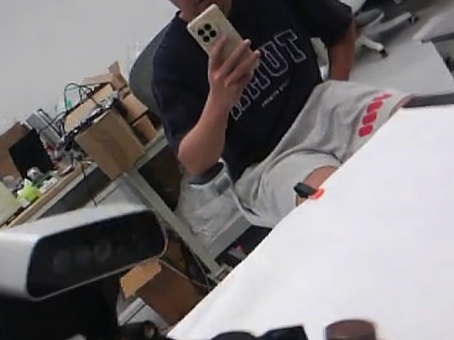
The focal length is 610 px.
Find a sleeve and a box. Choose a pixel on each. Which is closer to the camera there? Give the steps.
Sleeve: pixel (327, 16), depth ~ 149.7 cm
Box: pixel (109, 142), depth ~ 217.4 cm
Comparison: 149.7 < 217.4
Answer: sleeve
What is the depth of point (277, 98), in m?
1.465
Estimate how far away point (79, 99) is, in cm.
269.3
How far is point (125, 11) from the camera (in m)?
3.515
